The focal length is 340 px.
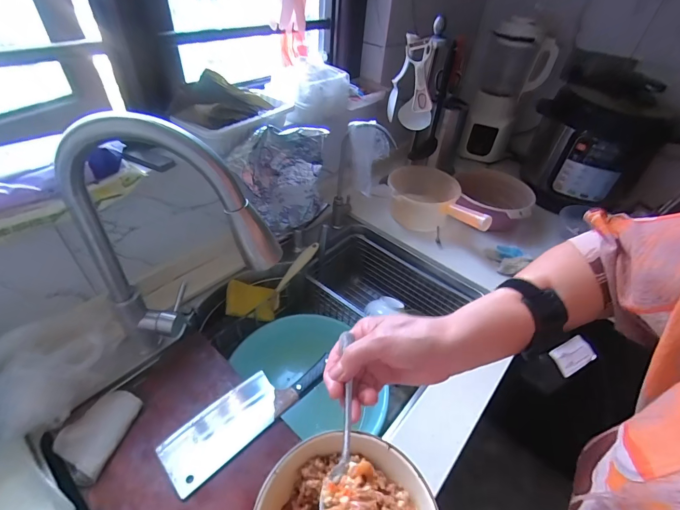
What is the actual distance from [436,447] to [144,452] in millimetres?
423

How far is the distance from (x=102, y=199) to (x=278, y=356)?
1.496ft

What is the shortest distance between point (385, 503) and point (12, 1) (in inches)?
37.18

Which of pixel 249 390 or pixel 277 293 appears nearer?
pixel 249 390

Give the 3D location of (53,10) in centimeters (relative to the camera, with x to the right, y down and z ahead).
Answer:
(-49.8, -42.5, 59.5)

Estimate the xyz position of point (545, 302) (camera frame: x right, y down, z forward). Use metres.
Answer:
(0.198, 0.046, 0.330)

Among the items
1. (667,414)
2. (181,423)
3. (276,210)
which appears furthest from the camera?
(276,210)

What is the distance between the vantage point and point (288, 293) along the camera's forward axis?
33.21 inches

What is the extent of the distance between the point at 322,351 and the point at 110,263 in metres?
0.472

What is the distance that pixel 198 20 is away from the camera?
0.725 m

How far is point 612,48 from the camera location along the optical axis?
3.717 ft

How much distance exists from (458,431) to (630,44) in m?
1.393

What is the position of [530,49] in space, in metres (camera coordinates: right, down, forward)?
(0.596, -0.642, 1.069)

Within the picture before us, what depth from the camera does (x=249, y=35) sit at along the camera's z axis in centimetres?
71.4

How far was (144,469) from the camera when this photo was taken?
473 mm

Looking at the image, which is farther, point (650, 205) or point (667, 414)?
point (650, 205)

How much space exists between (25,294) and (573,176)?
121.0cm

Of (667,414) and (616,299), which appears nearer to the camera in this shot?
(667,414)

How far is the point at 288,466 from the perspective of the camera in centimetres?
41.3

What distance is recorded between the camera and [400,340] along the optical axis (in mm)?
300

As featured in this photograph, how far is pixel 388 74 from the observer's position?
1.108 meters

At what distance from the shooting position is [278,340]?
2.507ft

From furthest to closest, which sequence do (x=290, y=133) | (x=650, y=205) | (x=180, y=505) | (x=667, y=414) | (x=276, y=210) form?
1. (x=650, y=205)
2. (x=276, y=210)
3. (x=290, y=133)
4. (x=180, y=505)
5. (x=667, y=414)
